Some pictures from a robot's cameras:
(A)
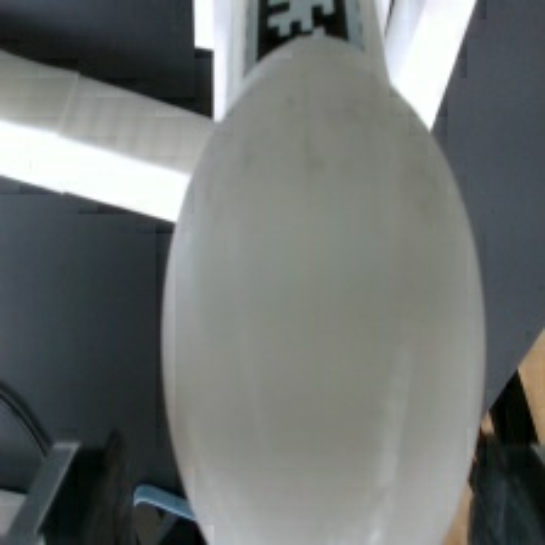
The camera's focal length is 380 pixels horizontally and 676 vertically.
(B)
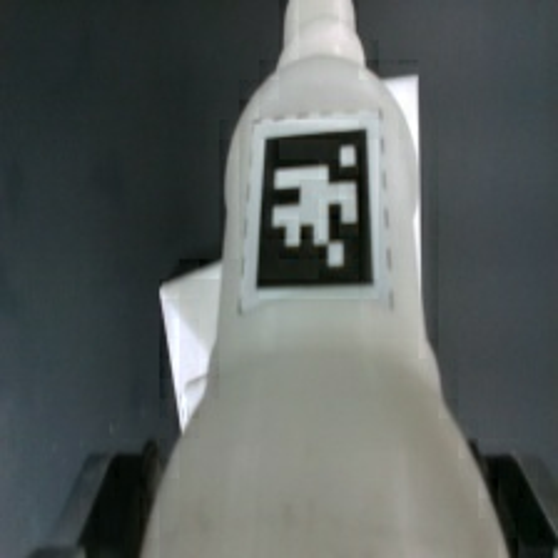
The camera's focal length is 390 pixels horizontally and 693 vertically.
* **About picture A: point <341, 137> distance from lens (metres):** 0.06
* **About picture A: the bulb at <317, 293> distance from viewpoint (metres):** 0.05
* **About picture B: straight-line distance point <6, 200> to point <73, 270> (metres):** 0.03
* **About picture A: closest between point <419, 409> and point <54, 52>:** point <419, 409>
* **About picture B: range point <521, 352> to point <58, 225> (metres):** 0.24
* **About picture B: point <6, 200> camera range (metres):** 0.18
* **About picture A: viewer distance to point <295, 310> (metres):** 0.05
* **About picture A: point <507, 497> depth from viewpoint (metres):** 0.07
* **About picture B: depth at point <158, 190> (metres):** 0.19
